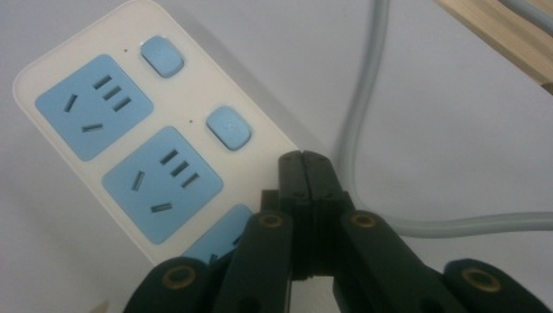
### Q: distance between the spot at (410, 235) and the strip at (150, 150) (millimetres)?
130

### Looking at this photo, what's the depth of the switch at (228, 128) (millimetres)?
115

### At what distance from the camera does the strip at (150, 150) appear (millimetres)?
111

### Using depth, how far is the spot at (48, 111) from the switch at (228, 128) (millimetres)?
71

